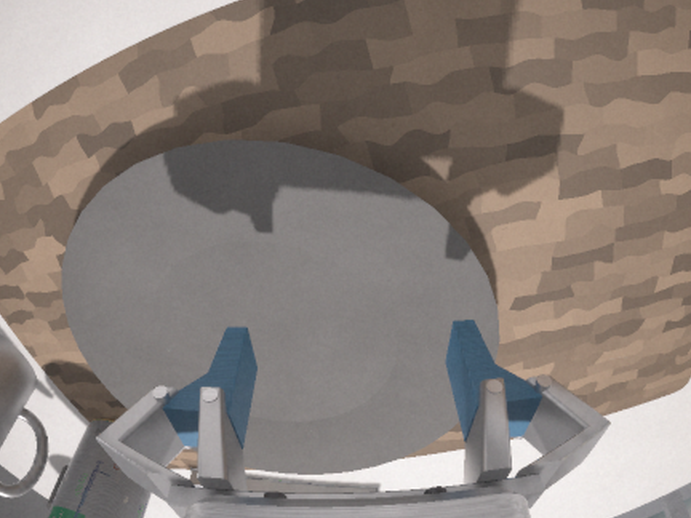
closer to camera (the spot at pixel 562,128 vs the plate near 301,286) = spot at pixel 562,128
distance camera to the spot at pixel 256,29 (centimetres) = 13.0
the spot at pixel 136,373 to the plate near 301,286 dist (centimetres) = 11.8
